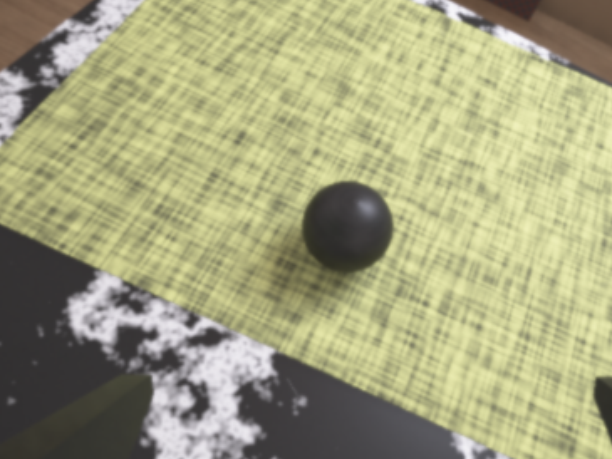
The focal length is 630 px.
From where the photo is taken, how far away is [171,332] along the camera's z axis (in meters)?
0.37

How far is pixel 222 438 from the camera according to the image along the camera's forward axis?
1.126ft

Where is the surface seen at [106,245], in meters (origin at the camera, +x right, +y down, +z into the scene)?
(-0.120, 0.010, 0.394)

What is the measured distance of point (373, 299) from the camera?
39.6 centimetres

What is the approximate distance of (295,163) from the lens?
444mm

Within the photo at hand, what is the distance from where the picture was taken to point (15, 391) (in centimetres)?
34.5

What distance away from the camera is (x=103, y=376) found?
0.35 meters

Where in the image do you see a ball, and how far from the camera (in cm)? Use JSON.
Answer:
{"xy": [347, 226], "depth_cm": 35.9}

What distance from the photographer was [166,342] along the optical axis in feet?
1.21

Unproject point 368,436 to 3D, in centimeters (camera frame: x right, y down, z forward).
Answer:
(3.5, 11.7, 35.1)

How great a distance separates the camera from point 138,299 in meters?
0.38
